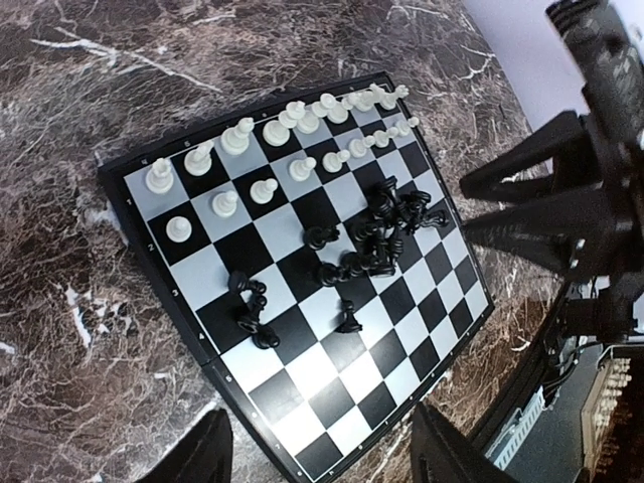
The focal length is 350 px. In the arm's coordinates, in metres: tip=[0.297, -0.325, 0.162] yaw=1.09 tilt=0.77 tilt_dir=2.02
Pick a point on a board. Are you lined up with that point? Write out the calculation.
Board: at (316, 397)
Going straight down, the gripper lands at: (217, 361)
Error right in the picture ≈ 0.071 m
Error up in the picture ≈ -0.032 m
Picture right, in the arm's axes = (cos(yaw), sin(yaw)) = (cos(1.09), sin(1.09)) = (0.462, 0.887)
Picture up, in the arm's axes = (-sin(yaw), cos(yaw)) = (-0.887, 0.462)
Move = error right × picture right + error up × picture up = 0.071 × (0.462, 0.887) + (-0.032) × (-0.887, 0.462) = (0.061, 0.048) m
Goal = tip + move = (0.297, -0.325) + (0.061, 0.048) = (0.358, -0.277) m
Distance to move = √(0.061² + 0.048²) = 0.078 m
Lined up (within 0.02 m)? 0.078 ≥ 0.02, so no
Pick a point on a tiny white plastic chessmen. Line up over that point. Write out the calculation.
Tiny white plastic chessmen: at (224, 201)
Going straight down, the gripper lands at: (217, 361)
Error right in the picture ≈ -0.001 m
Error up in the picture ≈ 0.099 m
Picture right, in the arm's axes = (cos(yaw), sin(yaw)) = (cos(1.09), sin(1.09)) = (0.462, 0.887)
Picture up, in the arm's axes = (-sin(yaw), cos(yaw)) = (-0.887, 0.462)
Move = error right × picture right + error up × picture up = -0.001 × (0.462, 0.887) + 0.099 × (-0.887, 0.462) = (-0.088, 0.045) m
Goal = tip + move = (0.297, -0.325) + (-0.088, 0.045) = (0.209, -0.280) m
Distance to move = √((-0.088)² + 0.045²) = 0.099 m
Lined up before the move (within 0.02 m)? 0.099 ≥ 0.02, so no
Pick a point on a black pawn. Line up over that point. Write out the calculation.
Black pawn: at (316, 236)
Going straight down, the gripper lands at: (217, 361)
Error right in the picture ≈ 0.066 m
Error up in the picture ≈ 0.083 m
Picture right, in the arm's axes = (cos(yaw), sin(yaw)) = (cos(1.09), sin(1.09)) = (0.462, 0.887)
Picture up, in the arm's axes = (-sin(yaw), cos(yaw)) = (-0.887, 0.462)
Move = error right × picture right + error up × picture up = 0.066 × (0.462, 0.887) + 0.083 × (-0.887, 0.462) = (-0.043, 0.097) m
Goal = tip + move = (0.297, -0.325) + (-0.043, 0.097) = (0.254, -0.228) m
Distance to move = √((-0.043)² + 0.097²) = 0.106 m
Lined up before the move (within 0.02 m)? 0.106 ≥ 0.02, so no
